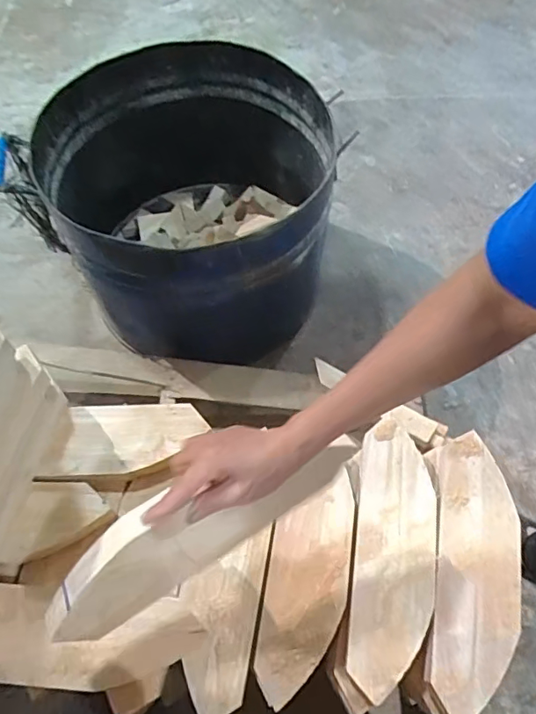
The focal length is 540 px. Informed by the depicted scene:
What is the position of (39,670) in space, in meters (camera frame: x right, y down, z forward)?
(-0.240, 0.329, 0.566)

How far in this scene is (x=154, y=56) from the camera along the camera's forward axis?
3.748 ft

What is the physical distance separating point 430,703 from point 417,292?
959 mm

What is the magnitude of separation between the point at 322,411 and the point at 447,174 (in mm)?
1312

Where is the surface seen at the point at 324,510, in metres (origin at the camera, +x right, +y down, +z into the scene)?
(0.071, 0.193, 0.674)

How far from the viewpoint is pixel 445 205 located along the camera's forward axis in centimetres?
147.1

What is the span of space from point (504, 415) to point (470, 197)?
0.673 metres

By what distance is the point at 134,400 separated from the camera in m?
1.180

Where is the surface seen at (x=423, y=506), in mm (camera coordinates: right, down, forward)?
(192, 184, 664)

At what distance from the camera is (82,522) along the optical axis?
63.6cm

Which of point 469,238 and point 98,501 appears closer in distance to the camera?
point 98,501

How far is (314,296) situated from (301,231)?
33.1 cm

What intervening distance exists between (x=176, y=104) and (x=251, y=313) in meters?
0.512

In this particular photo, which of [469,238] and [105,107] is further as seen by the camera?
[469,238]

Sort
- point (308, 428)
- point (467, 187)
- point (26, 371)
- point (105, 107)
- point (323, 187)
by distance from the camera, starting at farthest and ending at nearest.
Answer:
point (467, 187) > point (105, 107) > point (323, 187) > point (26, 371) > point (308, 428)

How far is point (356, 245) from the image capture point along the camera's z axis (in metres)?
1.364

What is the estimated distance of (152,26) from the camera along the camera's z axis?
1.789 metres

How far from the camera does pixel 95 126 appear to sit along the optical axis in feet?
3.690

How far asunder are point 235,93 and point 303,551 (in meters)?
1.001

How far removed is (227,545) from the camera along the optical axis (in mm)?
541

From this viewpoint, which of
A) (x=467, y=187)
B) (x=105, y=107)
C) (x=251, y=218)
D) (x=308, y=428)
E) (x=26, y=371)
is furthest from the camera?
(x=467, y=187)

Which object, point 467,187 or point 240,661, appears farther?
point 467,187

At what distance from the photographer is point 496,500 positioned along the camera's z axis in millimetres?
676
